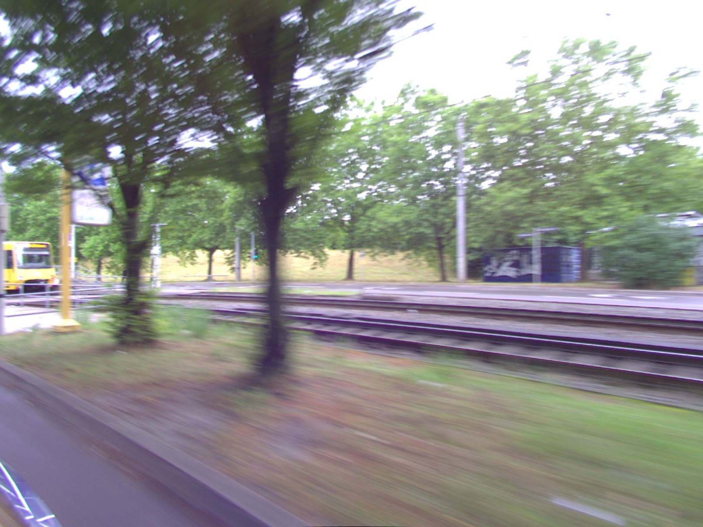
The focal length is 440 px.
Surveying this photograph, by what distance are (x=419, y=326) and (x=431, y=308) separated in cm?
485

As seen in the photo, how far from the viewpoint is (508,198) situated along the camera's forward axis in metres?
22.9

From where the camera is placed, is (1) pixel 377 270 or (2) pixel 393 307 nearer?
(2) pixel 393 307

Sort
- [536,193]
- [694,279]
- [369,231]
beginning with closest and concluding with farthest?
[694,279], [536,193], [369,231]

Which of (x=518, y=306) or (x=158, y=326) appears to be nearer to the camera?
(x=158, y=326)

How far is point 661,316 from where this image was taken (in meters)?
11.0

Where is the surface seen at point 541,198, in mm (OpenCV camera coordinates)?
(10736, -3564, 24501)

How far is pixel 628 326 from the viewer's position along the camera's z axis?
963 cm

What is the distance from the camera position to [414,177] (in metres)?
28.9

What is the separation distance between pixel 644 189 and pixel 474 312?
66.1 ft

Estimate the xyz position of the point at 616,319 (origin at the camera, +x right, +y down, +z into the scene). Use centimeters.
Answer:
(680, 139, 1116)

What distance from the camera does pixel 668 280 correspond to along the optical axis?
1989cm

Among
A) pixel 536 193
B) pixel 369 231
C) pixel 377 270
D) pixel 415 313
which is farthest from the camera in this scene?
pixel 377 270

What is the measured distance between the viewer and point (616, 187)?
2513 cm

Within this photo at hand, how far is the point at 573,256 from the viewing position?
31.4m

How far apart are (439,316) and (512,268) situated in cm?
2274

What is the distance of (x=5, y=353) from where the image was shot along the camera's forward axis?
7.41 m

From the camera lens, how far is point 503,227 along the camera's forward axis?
2596 centimetres

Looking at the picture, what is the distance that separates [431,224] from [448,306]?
15.3 m

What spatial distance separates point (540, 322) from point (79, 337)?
34.1ft

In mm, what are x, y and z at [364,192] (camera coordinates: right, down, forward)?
(1046, -5380, 34136)

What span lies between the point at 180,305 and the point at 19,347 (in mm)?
2995

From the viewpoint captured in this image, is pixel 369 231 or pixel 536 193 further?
pixel 369 231
